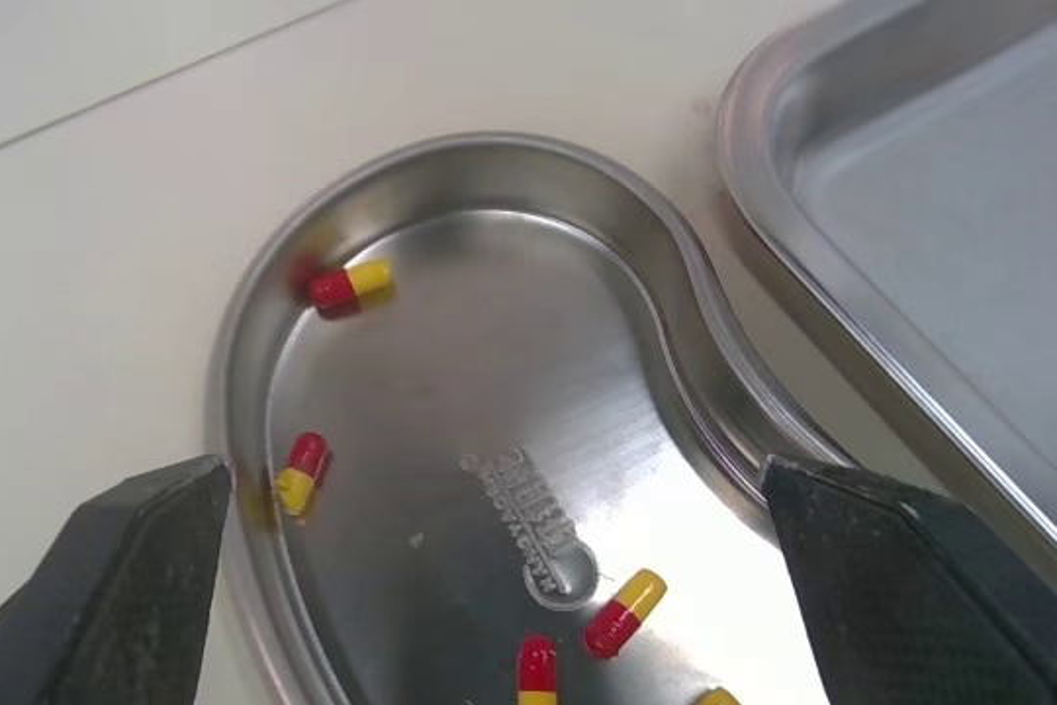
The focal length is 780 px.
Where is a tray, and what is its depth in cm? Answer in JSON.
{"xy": [554, 347], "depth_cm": 18.7}
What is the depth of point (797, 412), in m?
0.152
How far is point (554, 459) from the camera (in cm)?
17.6
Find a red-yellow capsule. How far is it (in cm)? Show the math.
Position in the image: (298, 480)
Edges: (285, 506), (320, 435)
Size in pixels = √((320 - 285)² + (506 - 435)²) = 79 px
Actual size ≈ 1.8 cm
Depth = focal length · actual size / size in pixels = 780 · 1.8 / 79 = 17.8 cm
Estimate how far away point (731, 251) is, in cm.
19.5
